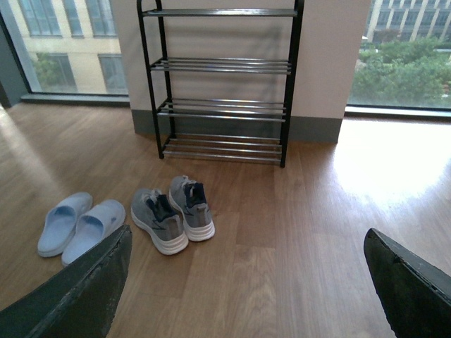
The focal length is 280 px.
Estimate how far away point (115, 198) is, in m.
0.897
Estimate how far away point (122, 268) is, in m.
0.090
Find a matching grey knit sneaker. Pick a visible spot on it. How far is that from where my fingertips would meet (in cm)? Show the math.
Where the fingertips would meet: at (247, 235), depth ≈ 10.0 cm
Matching grey knit sneaker: at (187, 195), depth ≈ 72.8 cm
Ahead = object depth − fingertip depth = 72.8 − 10.0 = 62.8 cm
Right of the fingertips ≈ -10.8 cm
Down from the fingertips ≈ 3.7 cm
Distance = √(ahead² + right² + down²) = √(62.8² + (-10.8)² + 3.7²) = 63.8 cm
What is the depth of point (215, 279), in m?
0.664
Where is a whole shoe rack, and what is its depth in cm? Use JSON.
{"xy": [248, 148], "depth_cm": 116.2}
